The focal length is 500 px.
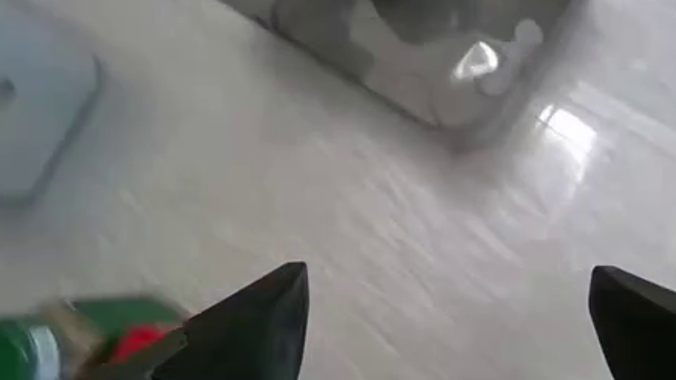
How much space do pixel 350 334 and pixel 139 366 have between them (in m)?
0.24

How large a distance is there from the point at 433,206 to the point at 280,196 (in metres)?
0.10

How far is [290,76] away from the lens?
338 mm

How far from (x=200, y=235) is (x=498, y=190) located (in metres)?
0.20

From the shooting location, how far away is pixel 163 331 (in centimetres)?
25.8

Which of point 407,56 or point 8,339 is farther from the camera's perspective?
point 407,56

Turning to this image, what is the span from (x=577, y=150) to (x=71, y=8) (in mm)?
396

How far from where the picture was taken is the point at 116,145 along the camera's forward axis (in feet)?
1.26

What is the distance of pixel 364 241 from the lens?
0.30 metres

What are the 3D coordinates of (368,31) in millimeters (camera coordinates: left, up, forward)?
(-21, 101, 320)

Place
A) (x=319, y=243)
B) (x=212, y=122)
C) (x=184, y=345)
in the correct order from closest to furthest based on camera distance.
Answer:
1. (x=184, y=345)
2. (x=319, y=243)
3. (x=212, y=122)

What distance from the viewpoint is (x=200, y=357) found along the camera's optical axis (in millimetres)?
67

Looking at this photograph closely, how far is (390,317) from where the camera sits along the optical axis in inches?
11.37

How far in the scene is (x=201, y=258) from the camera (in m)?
0.34

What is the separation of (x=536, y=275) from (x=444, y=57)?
0.14 m

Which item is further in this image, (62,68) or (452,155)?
(62,68)

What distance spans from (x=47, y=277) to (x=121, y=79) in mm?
154

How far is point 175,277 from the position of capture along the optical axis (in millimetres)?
348

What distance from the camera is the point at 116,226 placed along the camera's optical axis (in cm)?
37.3

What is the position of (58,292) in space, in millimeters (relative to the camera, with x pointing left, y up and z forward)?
(199, -74, 383)

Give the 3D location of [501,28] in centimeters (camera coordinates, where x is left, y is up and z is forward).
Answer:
(-9.7, 9.5, 28.6)

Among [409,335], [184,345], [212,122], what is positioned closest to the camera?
[184,345]

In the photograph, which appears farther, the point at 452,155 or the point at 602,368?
the point at 452,155
